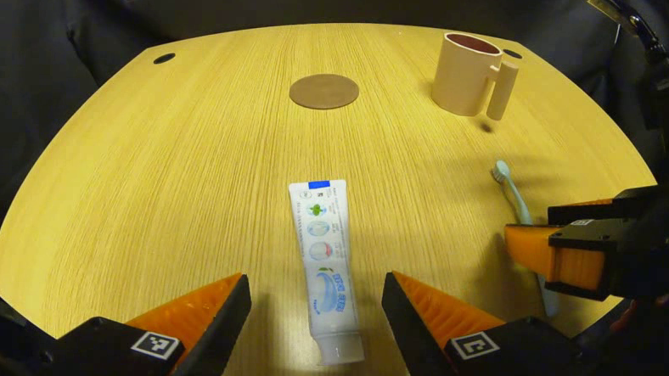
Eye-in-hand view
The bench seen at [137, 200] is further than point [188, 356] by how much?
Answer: 154 millimeters
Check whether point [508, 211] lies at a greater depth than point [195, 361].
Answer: Yes
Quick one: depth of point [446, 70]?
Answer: 268 millimeters
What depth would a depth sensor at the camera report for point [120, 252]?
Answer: 182 millimeters
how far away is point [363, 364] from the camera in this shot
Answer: 145 millimeters
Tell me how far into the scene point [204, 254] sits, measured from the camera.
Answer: 192 millimeters
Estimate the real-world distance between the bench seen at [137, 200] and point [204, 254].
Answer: 105 millimeters
